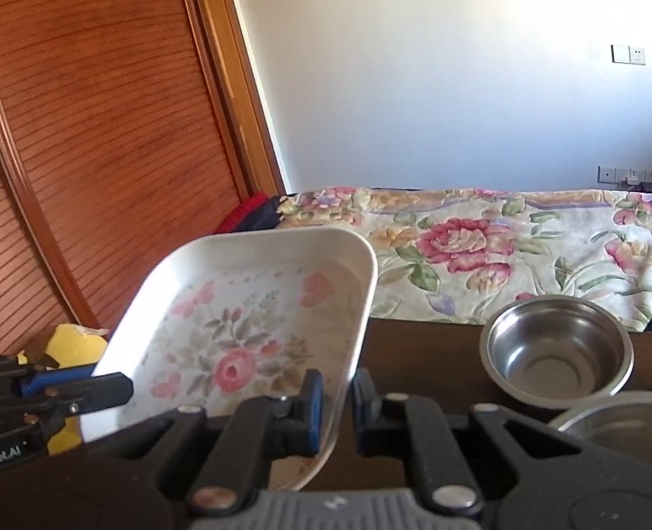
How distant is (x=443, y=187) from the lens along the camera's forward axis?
2053 millimetres

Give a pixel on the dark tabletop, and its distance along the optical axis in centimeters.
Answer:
(423, 351), 37.3 centimeters

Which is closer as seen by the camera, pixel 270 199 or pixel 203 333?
pixel 203 333

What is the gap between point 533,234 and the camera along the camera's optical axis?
989 millimetres

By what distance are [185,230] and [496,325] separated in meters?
0.98

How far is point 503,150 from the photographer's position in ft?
5.91

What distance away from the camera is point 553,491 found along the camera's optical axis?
0.05 meters

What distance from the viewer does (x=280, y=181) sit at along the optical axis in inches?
93.29

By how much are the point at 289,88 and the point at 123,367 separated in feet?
7.18

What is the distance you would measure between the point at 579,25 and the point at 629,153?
2.129 ft

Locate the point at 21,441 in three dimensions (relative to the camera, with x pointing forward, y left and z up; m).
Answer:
(0.120, 0.125, -0.070)

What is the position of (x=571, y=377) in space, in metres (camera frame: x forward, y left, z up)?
(0.293, -0.210, -0.094)

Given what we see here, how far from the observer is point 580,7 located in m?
1.26

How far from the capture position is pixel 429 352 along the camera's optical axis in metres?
0.37

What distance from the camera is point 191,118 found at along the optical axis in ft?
3.64

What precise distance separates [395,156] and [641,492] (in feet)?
7.05

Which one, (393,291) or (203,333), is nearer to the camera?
(203,333)

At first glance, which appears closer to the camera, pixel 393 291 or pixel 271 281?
pixel 271 281
